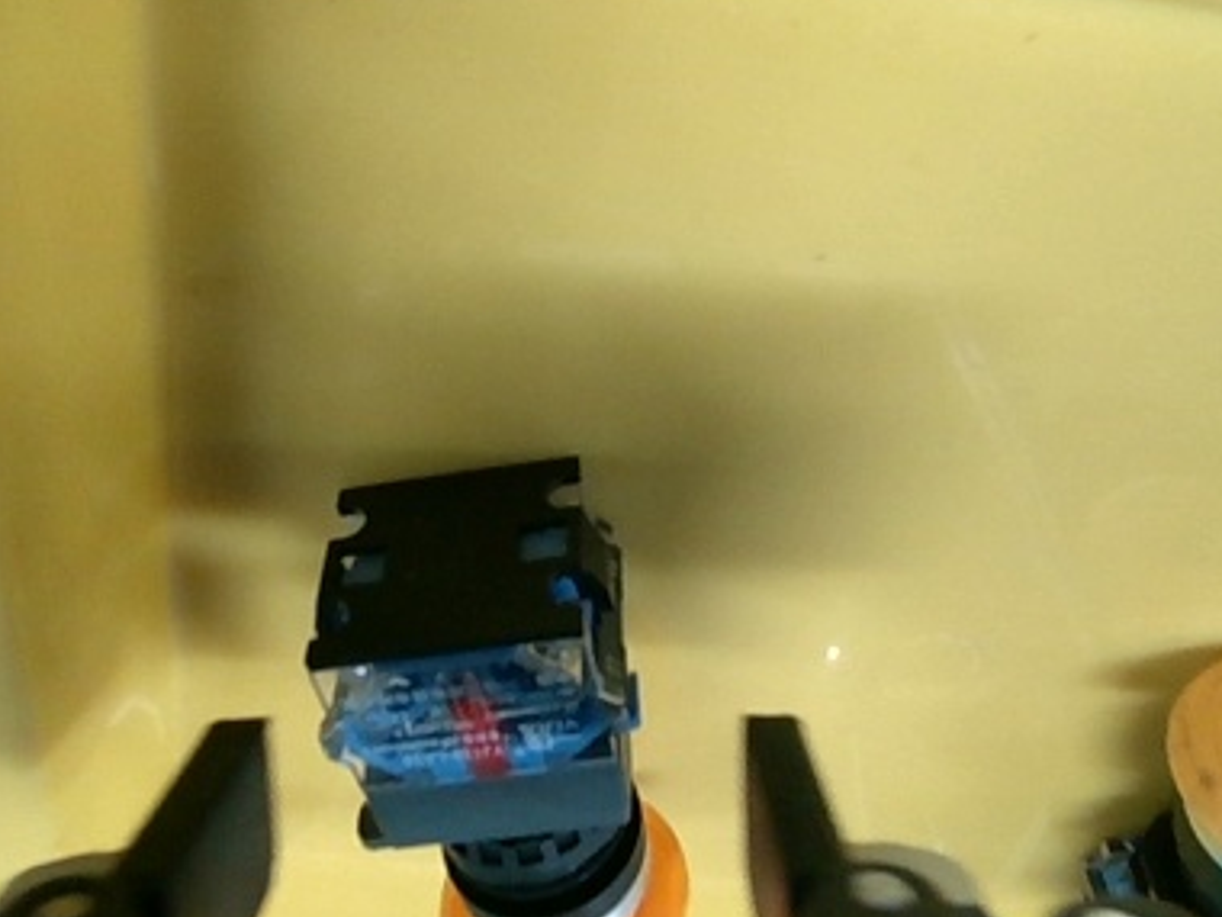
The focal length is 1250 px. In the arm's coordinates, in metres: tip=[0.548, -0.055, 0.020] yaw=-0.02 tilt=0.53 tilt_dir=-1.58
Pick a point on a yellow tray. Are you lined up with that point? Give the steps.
Yellow tray: pixel (1024, 197)
Going straight down, the gripper lands at: (504, 770)
Error right in the picture ≈ 0.061 m
Error up in the picture ≈ 0.073 m
Picture right, in the arm's axes = (cos(yaw), sin(yaw)) = (cos(-0.02), sin(-0.02)) = (1.000, -0.020)
Picture up, in the arm's axes = (-sin(yaw), cos(yaw)) = (0.020, 1.000)
Move = error right · picture right + error up · picture up = 0.061 · (1.000, -0.020) + 0.073 · (0.020, 1.000) = (0.062, 0.072) m
Goal = tip + move = (0.548, -0.055) + (0.062, 0.072) = (0.610, 0.017) m
Length of the move = √(0.062² + 0.072²) = 0.095 m
Lined up (within 0.02 m)? 0.095 ≥ 0.02, so no
